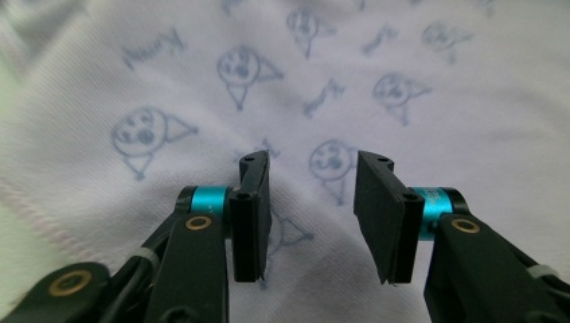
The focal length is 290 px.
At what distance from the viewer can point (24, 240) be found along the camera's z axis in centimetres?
9.9

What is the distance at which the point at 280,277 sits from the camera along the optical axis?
11.5cm

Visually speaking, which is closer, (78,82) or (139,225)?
(139,225)

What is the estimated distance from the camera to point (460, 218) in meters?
0.071

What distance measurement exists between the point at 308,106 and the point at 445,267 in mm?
114

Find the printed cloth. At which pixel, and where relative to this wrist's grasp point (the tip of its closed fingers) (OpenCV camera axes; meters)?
(202, 101), offset (-0.050, -0.037, 0.030)

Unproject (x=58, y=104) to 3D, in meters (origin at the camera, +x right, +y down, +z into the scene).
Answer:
(-0.095, -0.024, 0.122)

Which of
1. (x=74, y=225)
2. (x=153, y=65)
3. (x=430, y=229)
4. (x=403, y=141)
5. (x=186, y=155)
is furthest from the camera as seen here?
(x=403, y=141)

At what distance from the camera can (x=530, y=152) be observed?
7.03 inches

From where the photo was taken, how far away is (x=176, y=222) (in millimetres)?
71

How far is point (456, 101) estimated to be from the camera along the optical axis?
0.588ft

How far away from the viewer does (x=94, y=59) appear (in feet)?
0.433

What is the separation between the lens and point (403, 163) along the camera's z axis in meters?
0.163

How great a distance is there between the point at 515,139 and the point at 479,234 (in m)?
0.154

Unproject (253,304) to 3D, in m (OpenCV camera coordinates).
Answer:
(-0.012, 0.055, 0.112)

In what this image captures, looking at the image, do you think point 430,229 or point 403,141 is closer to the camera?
point 430,229

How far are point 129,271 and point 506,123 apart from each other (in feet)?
0.703

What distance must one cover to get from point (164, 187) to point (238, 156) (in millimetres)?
34
